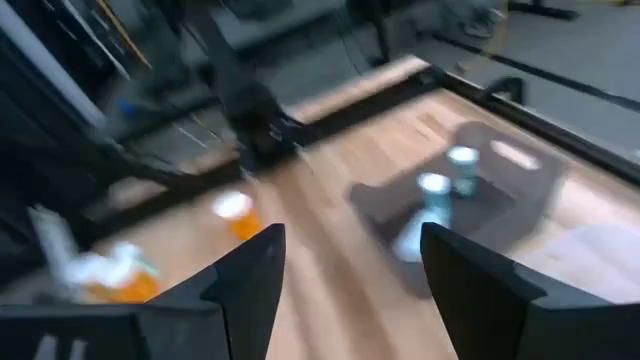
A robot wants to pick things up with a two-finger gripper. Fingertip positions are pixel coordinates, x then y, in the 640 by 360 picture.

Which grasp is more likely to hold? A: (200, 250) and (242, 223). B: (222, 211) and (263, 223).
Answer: B

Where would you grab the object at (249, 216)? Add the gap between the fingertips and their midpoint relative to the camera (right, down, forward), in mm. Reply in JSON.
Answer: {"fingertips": [[221, 231], [260, 205]], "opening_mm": 66, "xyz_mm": [-123, 56, 463]}

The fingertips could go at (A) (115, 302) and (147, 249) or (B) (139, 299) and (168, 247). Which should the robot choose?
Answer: A

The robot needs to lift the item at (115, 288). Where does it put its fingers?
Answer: [[110, 302], [140, 251]]

